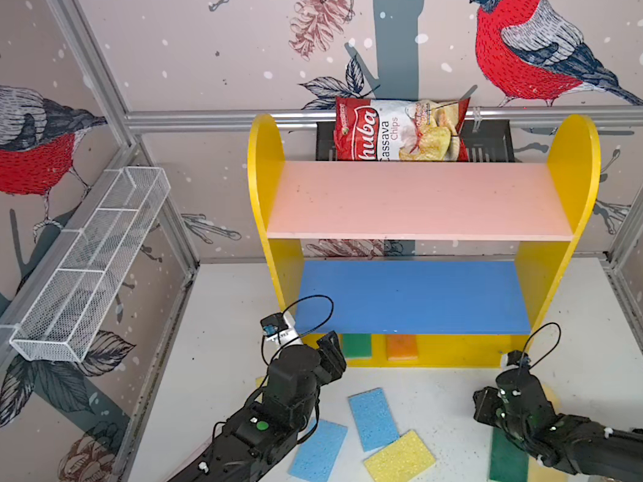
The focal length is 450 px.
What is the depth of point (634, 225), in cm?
116.8
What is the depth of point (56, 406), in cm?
77.6
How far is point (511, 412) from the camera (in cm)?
72.4
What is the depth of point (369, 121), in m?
0.874
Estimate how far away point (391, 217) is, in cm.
73.3
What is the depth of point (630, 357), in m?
1.035
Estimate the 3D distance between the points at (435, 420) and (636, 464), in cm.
44.9
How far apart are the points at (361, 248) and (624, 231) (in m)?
0.717
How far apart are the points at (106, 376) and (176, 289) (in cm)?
36.1
